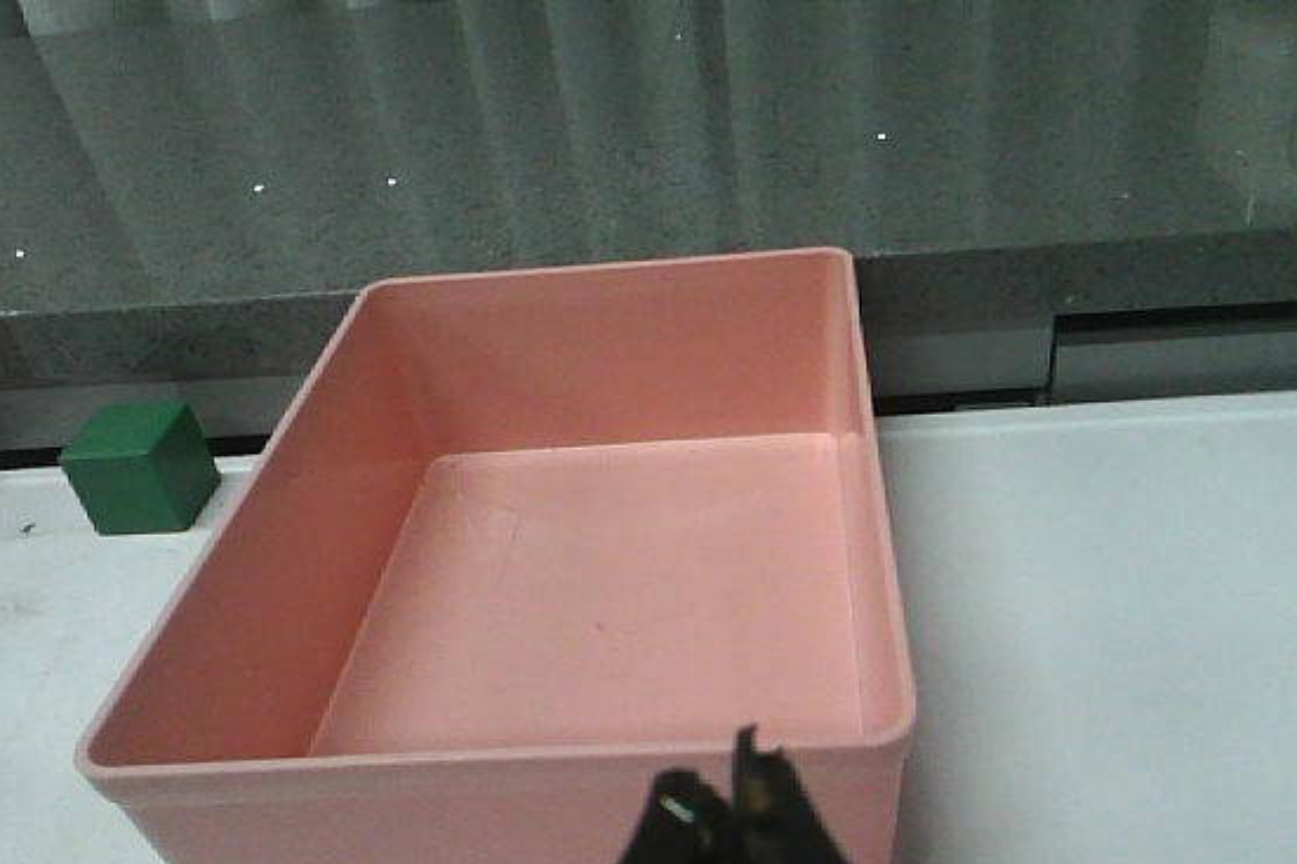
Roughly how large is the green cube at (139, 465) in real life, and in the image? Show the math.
True size: about 7.1 cm
Edges: (111, 408), (172, 531)
Size in pixels = sqrt((172 - 111)^2 + (531 - 408)^2) = 137 px
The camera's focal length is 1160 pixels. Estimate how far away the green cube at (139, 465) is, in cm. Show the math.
Distance = focal length * true size / size in pixels = 1160 * 7.1 / 137 = 60.1 cm
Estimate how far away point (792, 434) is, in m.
0.610
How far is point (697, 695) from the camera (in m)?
0.467
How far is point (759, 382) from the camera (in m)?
0.593
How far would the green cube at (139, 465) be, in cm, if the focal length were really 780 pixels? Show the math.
Distance = focal length * true size / size in pixels = 780 * 7.1 / 137 = 40.4 cm
